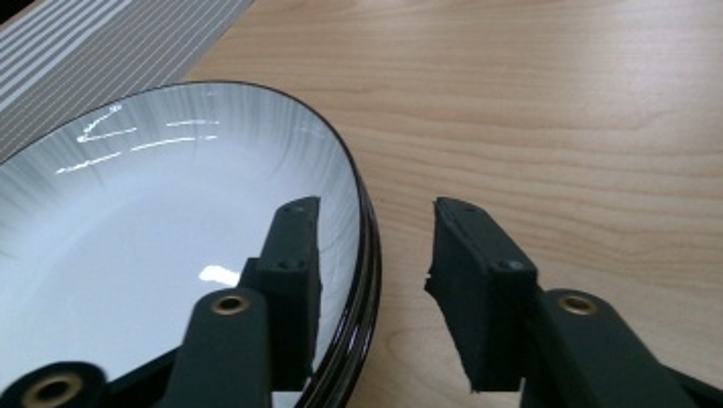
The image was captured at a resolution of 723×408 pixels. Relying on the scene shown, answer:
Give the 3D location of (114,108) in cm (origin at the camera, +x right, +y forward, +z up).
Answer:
(-11.2, 19.4, 4.3)

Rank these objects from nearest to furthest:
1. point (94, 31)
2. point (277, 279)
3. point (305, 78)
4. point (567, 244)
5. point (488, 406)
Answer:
point (277, 279)
point (488, 406)
point (567, 244)
point (305, 78)
point (94, 31)

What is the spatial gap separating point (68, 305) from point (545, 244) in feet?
0.60

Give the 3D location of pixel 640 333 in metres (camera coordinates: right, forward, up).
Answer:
(0.085, 0.137, -0.040)

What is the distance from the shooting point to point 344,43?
0.28 meters

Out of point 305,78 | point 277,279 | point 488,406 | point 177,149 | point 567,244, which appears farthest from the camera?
point 305,78

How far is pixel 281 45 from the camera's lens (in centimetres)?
29.4

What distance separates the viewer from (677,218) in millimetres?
159

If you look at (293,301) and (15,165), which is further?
(15,165)

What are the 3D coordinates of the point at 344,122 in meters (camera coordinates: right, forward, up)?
(-0.009, 0.230, 0.042)

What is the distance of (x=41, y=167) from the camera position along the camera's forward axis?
0.610 feet

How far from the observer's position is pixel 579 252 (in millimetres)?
158

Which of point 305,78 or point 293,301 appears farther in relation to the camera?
point 305,78

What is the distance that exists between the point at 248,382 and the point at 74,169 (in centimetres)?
18.4

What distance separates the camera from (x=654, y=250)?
15.3 cm

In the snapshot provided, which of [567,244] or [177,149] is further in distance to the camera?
[177,149]

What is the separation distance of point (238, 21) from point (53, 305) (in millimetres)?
246

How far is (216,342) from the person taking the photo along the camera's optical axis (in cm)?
6.0

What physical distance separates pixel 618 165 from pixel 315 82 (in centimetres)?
16.1

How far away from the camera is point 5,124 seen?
1.019ft

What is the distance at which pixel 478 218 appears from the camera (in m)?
0.09

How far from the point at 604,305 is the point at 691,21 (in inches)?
8.65

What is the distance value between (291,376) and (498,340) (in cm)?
3.6
